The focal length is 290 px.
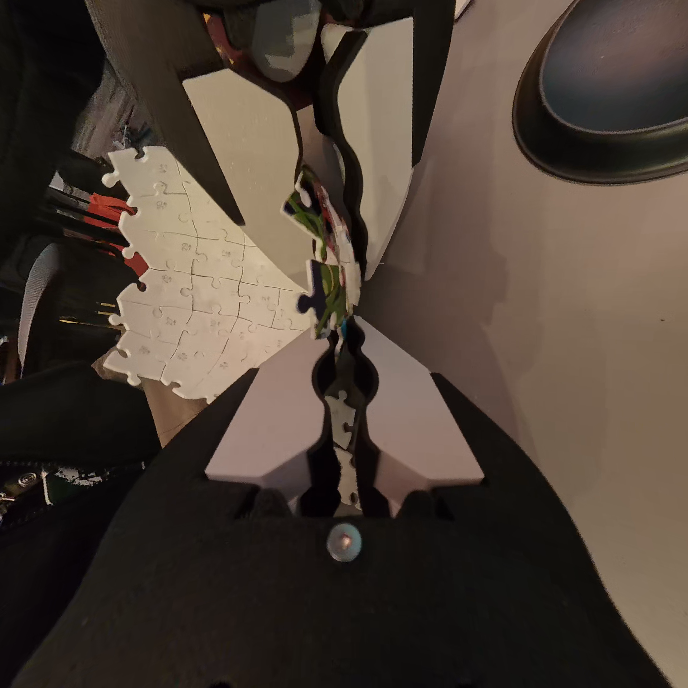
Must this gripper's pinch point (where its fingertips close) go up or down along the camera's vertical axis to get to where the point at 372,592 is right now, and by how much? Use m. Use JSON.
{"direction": "down", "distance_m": 0.053}

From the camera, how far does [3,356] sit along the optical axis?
1.202 m

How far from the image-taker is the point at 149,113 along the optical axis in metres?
0.077

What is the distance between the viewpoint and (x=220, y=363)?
16.9 centimetres

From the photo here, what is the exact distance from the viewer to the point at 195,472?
0.211 feet

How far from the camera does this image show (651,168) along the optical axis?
101 mm

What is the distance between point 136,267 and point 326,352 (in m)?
1.826

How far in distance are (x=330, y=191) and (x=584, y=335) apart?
164 mm

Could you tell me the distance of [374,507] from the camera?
0.501 feet

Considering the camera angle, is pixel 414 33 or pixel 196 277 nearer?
pixel 414 33

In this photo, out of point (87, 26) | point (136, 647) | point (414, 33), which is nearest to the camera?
point (136, 647)

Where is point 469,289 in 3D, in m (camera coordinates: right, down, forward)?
(0.059, -0.026, 0.136)

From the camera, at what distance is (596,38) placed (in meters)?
0.106

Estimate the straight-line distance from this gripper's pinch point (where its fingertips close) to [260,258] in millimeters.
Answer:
62

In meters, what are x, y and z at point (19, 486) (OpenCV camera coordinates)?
(-0.229, 0.101, 0.203)

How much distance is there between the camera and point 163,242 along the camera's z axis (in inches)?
6.19

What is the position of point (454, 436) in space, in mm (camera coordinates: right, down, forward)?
(28, 24, 73)

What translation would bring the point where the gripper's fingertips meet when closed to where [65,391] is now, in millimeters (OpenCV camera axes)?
(-274, 61, 131)

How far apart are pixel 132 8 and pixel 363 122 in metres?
0.062

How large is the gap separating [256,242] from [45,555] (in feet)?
0.858

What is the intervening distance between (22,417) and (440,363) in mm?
331

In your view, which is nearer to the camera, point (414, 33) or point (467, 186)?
point (414, 33)

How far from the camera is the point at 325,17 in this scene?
3.66 inches

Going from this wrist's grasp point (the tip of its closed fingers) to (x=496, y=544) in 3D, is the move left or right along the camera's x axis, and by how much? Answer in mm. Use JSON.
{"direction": "right", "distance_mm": 26}

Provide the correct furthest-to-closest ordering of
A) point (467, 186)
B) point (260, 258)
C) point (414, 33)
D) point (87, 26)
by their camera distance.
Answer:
point (87, 26) → point (260, 258) → point (467, 186) → point (414, 33)

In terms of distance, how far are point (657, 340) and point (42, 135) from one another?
0.388 metres

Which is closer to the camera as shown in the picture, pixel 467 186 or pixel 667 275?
pixel 667 275
